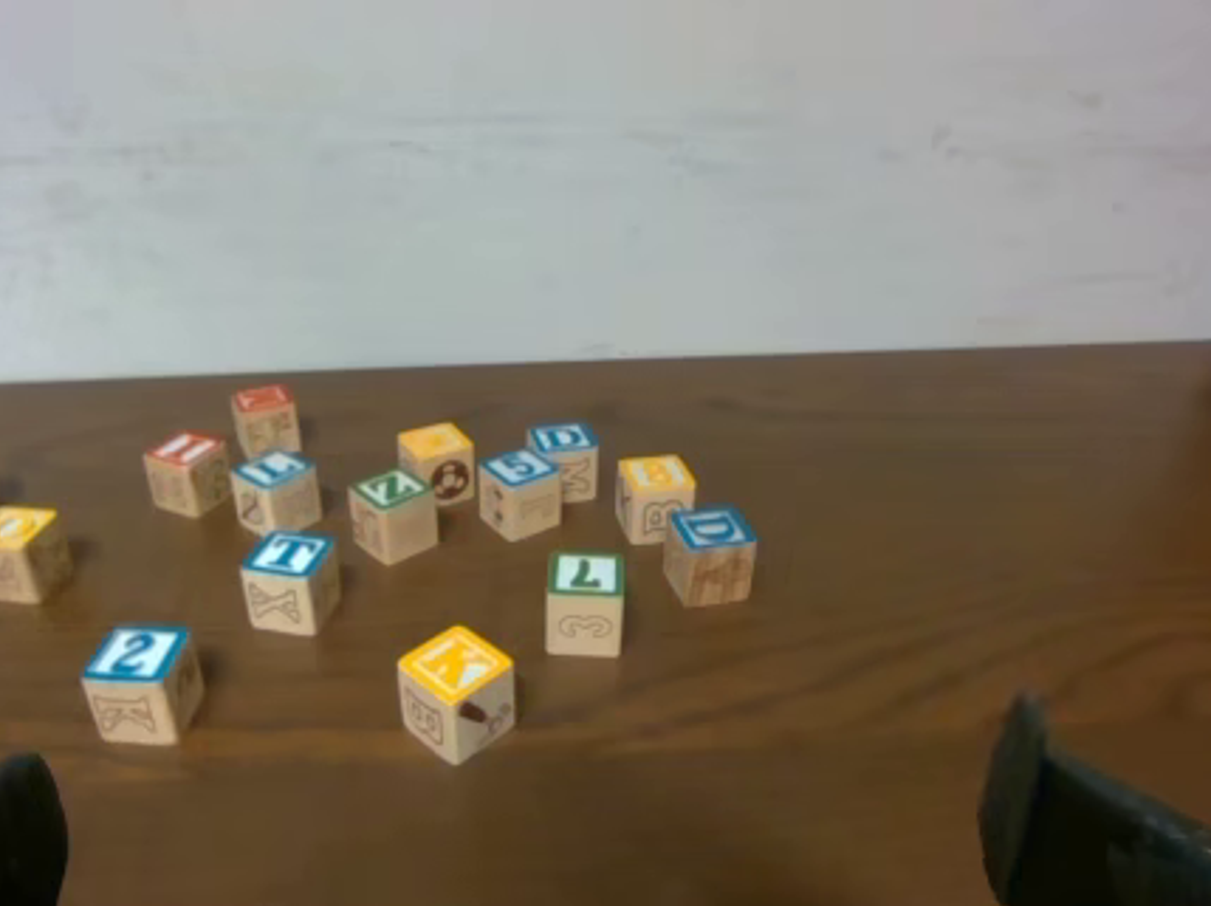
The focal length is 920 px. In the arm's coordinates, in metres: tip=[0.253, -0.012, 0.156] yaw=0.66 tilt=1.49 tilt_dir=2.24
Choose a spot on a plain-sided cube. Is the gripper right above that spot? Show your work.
Plain-sided cube: pixel (458, 709)
Where the gripper would land: below the image
Error right in the image ≈ -0.026 m
Error up in the image ≈ 0.167 m
Image right, in the arm's axes = (cos(yaw), sin(yaw)) = (cos(0.66), sin(0.66)) = (0.790, 0.613)
Image up, in the arm's axes = (-sin(yaw), cos(yaw)) = (-0.613, 0.790)
Move = error right × image right + error up × image up = -0.026 × (0.790, 0.613) + 0.167 × (-0.613, 0.790) = (-0.123, 0.116) m
Goal = tip + move = (0.253, -0.012) + (-0.123, 0.116) = (0.130, 0.104) m
Length of the move = √((-0.123)² + 0.116²) = 0.169 m
Lined up (within 0.02 m)? 0.169 ≥ 0.02, so no
